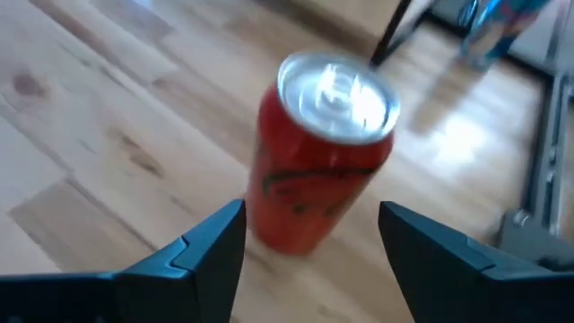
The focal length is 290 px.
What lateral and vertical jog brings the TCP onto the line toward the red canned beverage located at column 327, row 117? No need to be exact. Right: 0 cm / up: 3 cm.
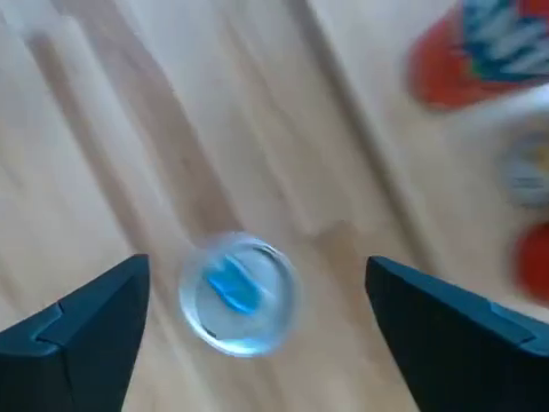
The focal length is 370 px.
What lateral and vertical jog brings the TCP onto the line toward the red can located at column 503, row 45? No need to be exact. Right: 14 cm / up: 7 cm.
